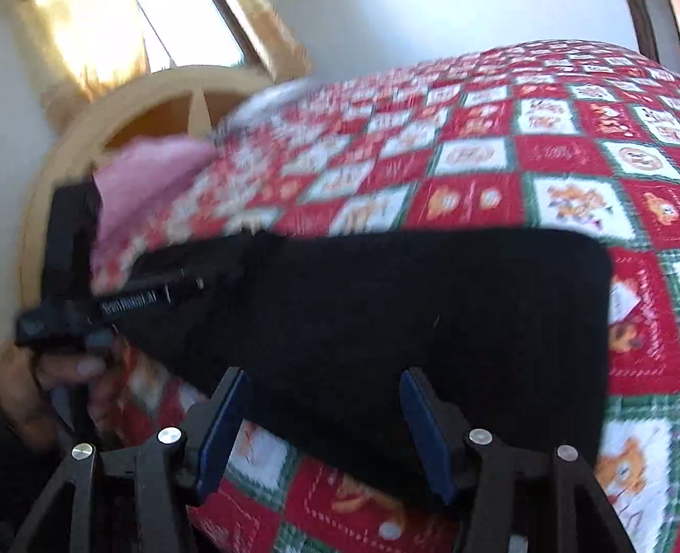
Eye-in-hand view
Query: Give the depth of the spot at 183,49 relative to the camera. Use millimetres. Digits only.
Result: 1309
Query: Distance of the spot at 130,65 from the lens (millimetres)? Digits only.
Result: 981
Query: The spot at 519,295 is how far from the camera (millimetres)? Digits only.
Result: 143
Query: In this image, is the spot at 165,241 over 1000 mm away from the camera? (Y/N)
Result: N.
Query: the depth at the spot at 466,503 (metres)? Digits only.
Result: 0.057
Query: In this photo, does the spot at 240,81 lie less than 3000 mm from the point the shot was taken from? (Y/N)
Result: Y.
